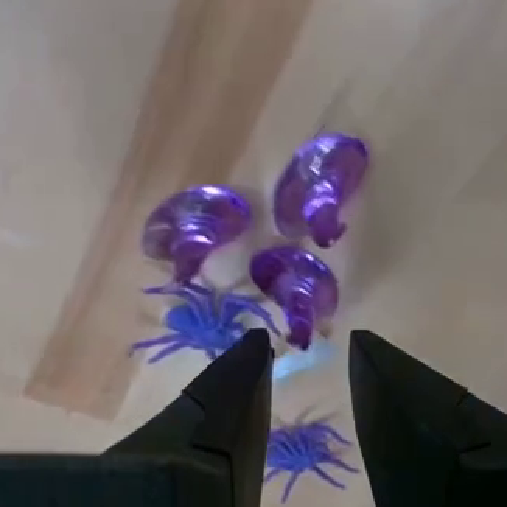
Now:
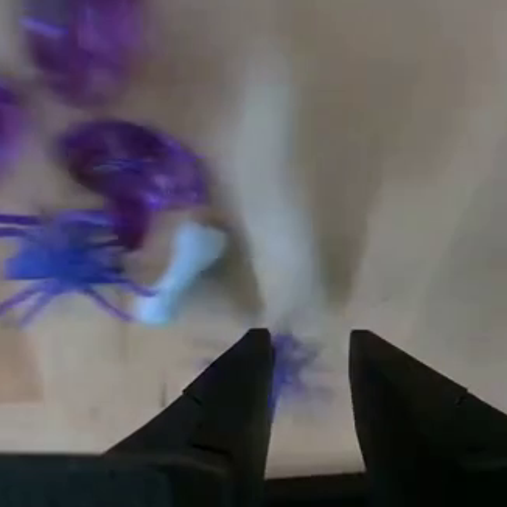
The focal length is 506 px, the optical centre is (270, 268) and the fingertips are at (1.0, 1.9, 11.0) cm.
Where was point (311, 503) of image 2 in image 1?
out of view
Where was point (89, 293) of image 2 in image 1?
[209, 354]
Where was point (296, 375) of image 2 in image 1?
[319, 464]
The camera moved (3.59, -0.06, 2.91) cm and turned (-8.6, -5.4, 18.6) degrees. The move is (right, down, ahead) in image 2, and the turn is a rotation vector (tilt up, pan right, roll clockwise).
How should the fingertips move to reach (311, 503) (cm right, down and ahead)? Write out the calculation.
In image 1: out of view, so can't triangulate
Depth by eye ~ 16.0 cm
Right of the camera = (x - centre x) * depth / focal length = (311 - 270) * 16.0 / 506 = 1.3 cm
Down from the camera = (y - centre y) * depth / focal length = (503 - 268) * 16.0 / 506 = 7.4 cm
From the fingertips = (right, down, depth) - fingertips = (1.3, 7.4, 16.0) - (1.0, 1.9, 11.0) = (0.3, 5.5, 5.0) cm
Would closing now pinch that exact spot? no
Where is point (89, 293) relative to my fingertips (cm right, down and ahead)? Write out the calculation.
In image 1: (209, 354)
Lens distortion: small
Corrected for the turn = (209, 354) rotated by (8.6, 5.4, -18.6) degrees = (275, 285)
Shift in x = 275 - 89 = 186 px
Pixels from centre = 275 - 270 = 5 px
Depth = (focal length * move right - pixels from centre * move ahead) / shift = (506 * 3.59 - 5 * 2.91) / 186 = (1816.54 - 14.55) / 186 = 1801.99 / 186 = 9.7 cm
Right of the camera = (x - centre x) * depth / focal length = (89 - 270) * 9.7 / 506 = -3.5 cm
Down from the camera = (y - centre y) * depth / focal length = (293 - 268) * 9.7 / 506 = 0.5 cm
From the fingertips = (right, down, depth) - fingertips = (-3.5, 0.5, 9.7) - (1.0, 1.9, 11.0) = (-4.5, -1.4, -1.3) cm
Would closing now pinch that exact spot? maybe
